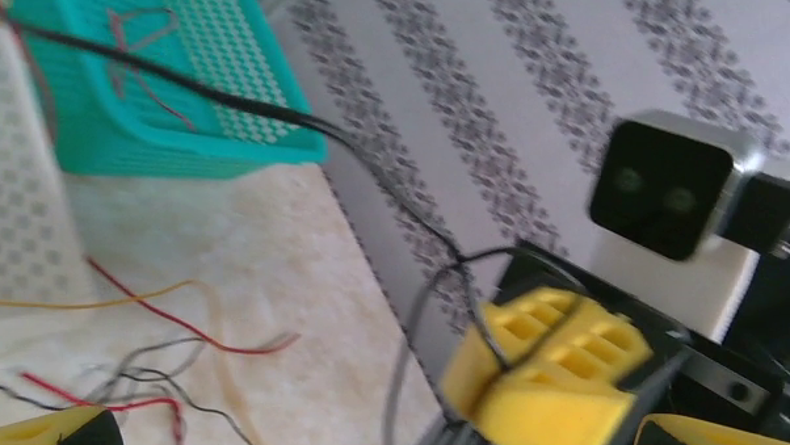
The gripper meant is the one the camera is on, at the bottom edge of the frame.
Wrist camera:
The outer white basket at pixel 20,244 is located 27.1 cm from the end effector's fingertips.
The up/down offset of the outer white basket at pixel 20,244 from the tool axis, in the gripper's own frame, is 4.9 cm down.
